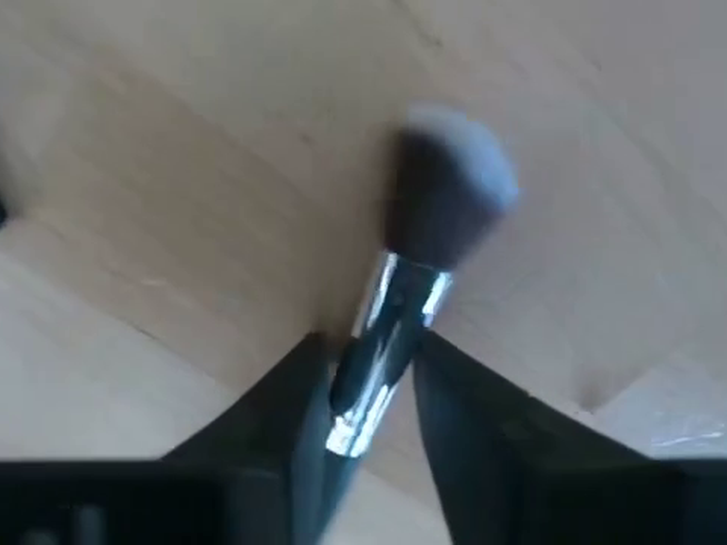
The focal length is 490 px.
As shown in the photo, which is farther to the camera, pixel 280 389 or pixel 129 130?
pixel 129 130

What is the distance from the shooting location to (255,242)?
111mm

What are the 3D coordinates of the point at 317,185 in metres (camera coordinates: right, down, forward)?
(-0.010, -0.019, 0.106)

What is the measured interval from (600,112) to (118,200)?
104mm

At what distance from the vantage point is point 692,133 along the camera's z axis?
0.108 m

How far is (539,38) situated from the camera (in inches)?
3.88

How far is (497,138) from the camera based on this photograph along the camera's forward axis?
104 millimetres

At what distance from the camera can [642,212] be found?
11.5 centimetres

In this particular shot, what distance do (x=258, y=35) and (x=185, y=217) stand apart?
0.041 metres

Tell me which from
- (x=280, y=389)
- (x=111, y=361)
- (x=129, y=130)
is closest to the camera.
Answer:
(x=280, y=389)

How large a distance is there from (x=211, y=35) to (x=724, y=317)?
0.446ft

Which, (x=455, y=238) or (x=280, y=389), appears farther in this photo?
(x=455, y=238)

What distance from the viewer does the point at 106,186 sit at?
0.339ft

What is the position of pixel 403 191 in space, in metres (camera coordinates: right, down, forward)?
(0.008, -0.017, 0.103)

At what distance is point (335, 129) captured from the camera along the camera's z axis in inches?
4.02

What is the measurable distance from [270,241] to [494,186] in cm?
5.0

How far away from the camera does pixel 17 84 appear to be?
0.309 ft

